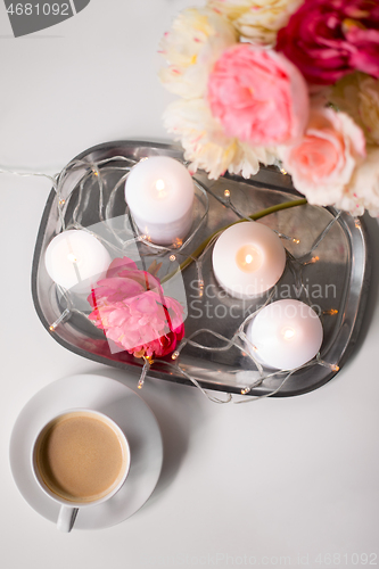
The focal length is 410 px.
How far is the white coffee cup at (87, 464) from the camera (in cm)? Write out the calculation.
Edges: (68, 412), (68, 532)
True span ≈ 12.8 cm
Apparent span = 532 - 412 = 120 px
Distance from the camera = focal length * true span / apparent span = 410 * 12.8 / 120 = 43.7 cm
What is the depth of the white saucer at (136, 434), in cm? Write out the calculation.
Edges: (85, 374), (85, 529)
True span ≈ 17.3 cm
Apparent span = 529 - 374 = 155 px
Distance from the camera = focal length * true span / apparent span = 410 * 17.3 / 155 = 45.8 cm
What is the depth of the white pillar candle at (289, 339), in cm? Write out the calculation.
Edges: (246, 334), (323, 334)
True span ≈ 7.2 cm
Apparent span = 323 - 246 = 77 px
Distance from the camera = focal length * true span / apparent span = 410 * 7.2 / 77 = 38.3 cm
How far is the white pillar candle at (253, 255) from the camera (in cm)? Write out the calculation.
Edges: (247, 221), (247, 299)
True span ≈ 7.3 cm
Apparent span = 299 - 221 = 78 px
Distance from the camera = focal length * true span / apparent span = 410 * 7.3 / 78 = 38.4 cm
